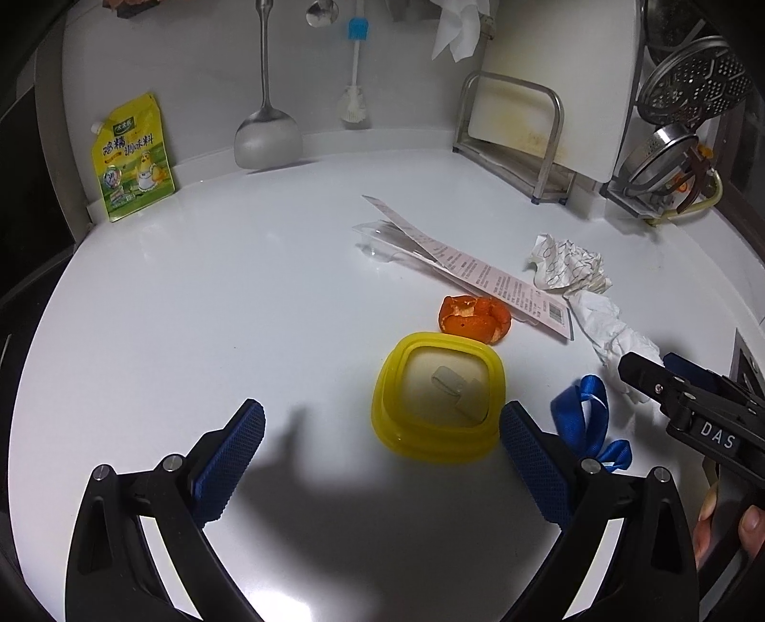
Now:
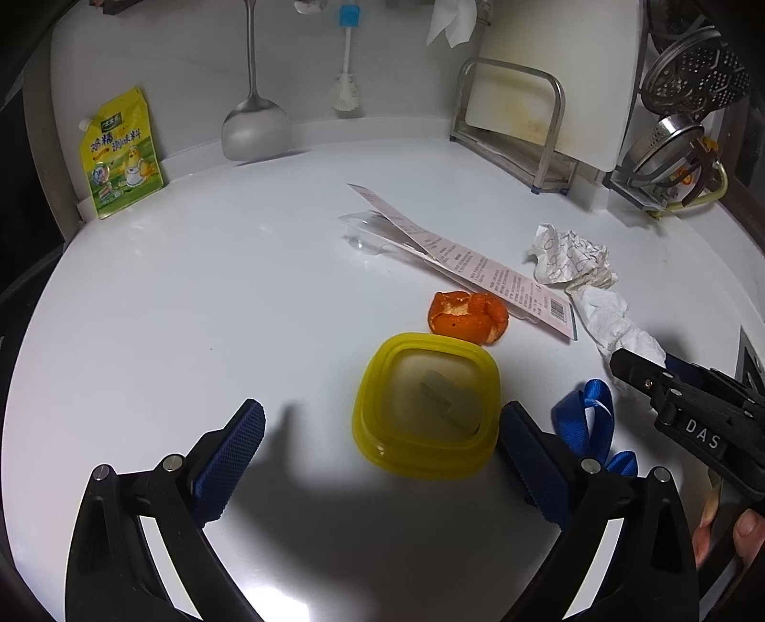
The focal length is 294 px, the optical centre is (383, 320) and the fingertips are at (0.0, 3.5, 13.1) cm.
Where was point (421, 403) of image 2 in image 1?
[434, 395]
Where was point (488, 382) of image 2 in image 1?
[494, 376]
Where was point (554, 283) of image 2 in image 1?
[552, 288]
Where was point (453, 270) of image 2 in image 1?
[460, 276]
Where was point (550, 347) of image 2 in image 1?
[548, 346]
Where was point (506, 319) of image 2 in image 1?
[508, 320]
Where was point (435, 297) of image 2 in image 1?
[445, 300]
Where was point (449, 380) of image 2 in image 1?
[458, 374]
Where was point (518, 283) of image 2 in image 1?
[519, 289]
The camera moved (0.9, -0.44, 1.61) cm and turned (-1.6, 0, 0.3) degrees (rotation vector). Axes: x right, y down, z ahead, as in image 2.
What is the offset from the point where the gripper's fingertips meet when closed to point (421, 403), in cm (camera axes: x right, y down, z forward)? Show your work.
In image 1: (434, 395)
Lens distortion: small
Corrected for the turn = (434, 395) rotated by (1.6, 0, -0.3) degrees = (434, 386)
Disparity in y = 386 − 403 = -17 px
Pixels from centre = 386 − 320 = 66 px
Depth = (focal length × move down − pixels from centre × move ahead) / disparity = (294 × (-0.44) − 66 × 1.61) / (-17) = (-129.36 − 106.26) / (-17) = -235.62 / (-17) = 13.9 cm
Right of the camera ≈ 1.9 cm
Down from the camera ≈ 4.0 cm
Offset = (right, down, depth) − fingertips = (1.9, 4.0, 13.9) − (0.0, 3.5, 13.1) = (1.9, 0.5, 0.8) cm
Is that point where the fingertips would close? maybe
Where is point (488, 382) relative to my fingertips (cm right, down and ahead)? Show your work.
In image 1: (494, 376)
Lens distortion: small
Corrected for the turn = (494, 376) rotated by (1.6, 0, -0.3) degrees = (494, 367)
Disparity in y = 367 − 382 = -15 px
Pixels from centre = 367 − 320 = 47 px
Depth = (focal length × move down − pixels from centre × move ahead) / disparity = (294 × (-0.44) − 47 × 1.61) / (-15) = (-129.36 − 75.67) / (-15) = -205.03 / (-15) = 13.7 cm
Right of the camera ≈ 5.2 cm
Down from the camera ≈ 3.1 cm
Offset = (right, down, depth) − fingertips = (5.2, 3.1, 13.7) − (0.0, 3.5, 13.1) = (5.2, -0.4, 0.6) cm
Is that point where the fingertips would close? no
